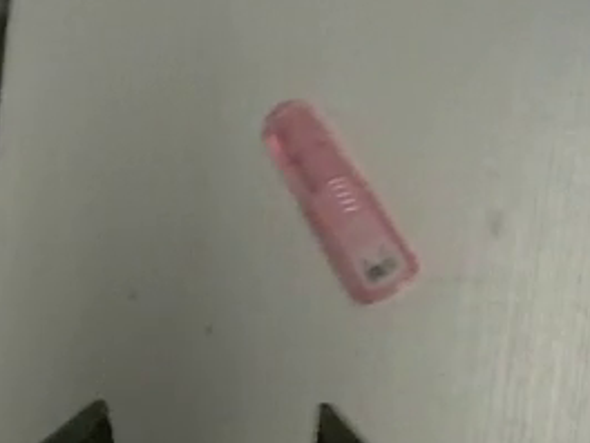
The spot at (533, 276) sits 34.2 cm from the camera.
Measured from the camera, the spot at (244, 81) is 36.1 cm away.
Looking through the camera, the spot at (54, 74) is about 37.2 cm away.
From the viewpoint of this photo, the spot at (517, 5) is 35.0 cm away.
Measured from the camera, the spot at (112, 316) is 36.1 cm away.
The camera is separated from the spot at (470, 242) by 34.5 cm.
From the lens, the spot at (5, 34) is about 37.6 cm away.
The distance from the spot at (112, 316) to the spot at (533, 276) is 16.9 cm.
